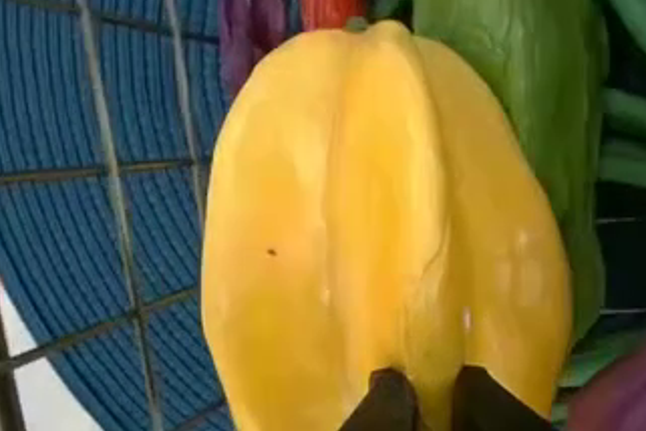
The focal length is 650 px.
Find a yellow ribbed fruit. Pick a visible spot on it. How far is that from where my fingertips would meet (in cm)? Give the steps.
Where the fingertips would meet: pixel (424, 403), depth: about 11.0 cm
Yellow ribbed fruit: pixel (379, 264), depth: about 10.9 cm
Forward = object depth - fingertip depth = 10.9 - 11.0 = -0.1 cm
Right of the fingertips: about -0.8 cm
Down from the fingertips: about -2.3 cm
Distance = sqrt(forward^2 + right^2 + down^2) = sqrt((-0.1)^2 + (-0.8)^2 + (-2.3)^2) = 2.4 cm
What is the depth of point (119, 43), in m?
0.21
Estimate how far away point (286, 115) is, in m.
0.12
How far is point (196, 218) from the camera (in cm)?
22.3
